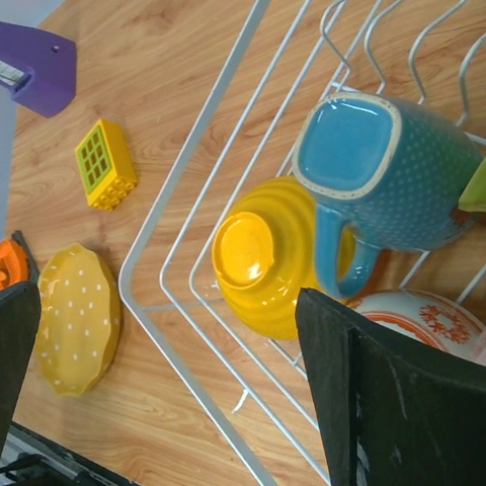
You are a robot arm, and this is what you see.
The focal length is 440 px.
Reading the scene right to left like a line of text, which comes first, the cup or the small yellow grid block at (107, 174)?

the cup

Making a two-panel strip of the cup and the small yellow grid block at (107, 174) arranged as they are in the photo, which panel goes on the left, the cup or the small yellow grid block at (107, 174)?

the small yellow grid block

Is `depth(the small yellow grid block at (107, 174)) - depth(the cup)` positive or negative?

positive

